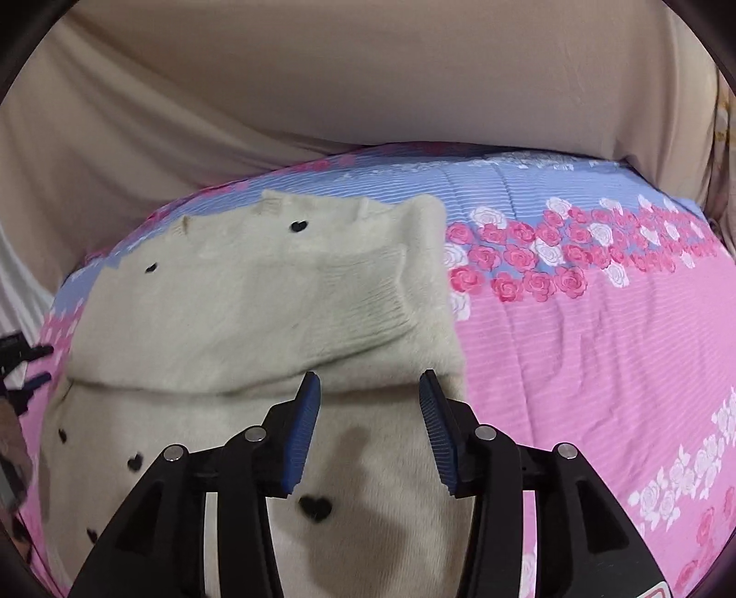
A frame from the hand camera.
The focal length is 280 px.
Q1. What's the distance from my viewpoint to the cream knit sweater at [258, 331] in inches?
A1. It's roughly 8.3 in from the lens.

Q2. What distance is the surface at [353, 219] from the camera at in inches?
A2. I'd say 10.6 in.

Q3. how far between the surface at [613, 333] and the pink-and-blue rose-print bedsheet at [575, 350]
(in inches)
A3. That's roughly 2.0 in.

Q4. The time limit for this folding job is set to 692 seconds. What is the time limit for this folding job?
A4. 692 seconds

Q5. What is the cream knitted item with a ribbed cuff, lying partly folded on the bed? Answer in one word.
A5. Sweater

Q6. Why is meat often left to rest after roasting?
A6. Resting lets the juices settle back into the meat, so less runs out when it is carved.

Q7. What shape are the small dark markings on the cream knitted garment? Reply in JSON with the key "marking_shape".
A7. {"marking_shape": "heart"}

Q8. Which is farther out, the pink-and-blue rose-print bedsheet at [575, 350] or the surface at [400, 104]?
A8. The surface at [400, 104] is the more distant one.

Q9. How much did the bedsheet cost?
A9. I can't tell the bedsheet's price from a photo.

